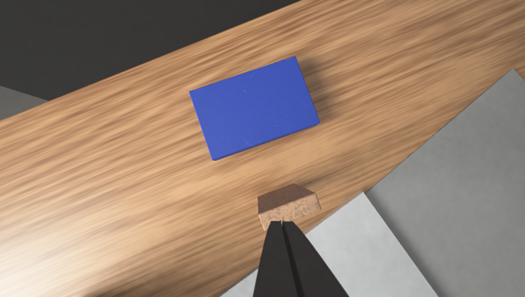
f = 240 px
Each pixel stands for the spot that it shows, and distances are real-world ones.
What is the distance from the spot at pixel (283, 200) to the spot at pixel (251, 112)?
9.7 cm
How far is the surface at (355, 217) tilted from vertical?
90 degrees
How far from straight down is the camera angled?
4 degrees
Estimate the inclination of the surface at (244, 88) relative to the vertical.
90 degrees
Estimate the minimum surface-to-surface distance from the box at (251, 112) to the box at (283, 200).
4.9 cm
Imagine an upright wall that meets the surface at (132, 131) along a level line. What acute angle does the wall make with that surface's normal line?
0 degrees
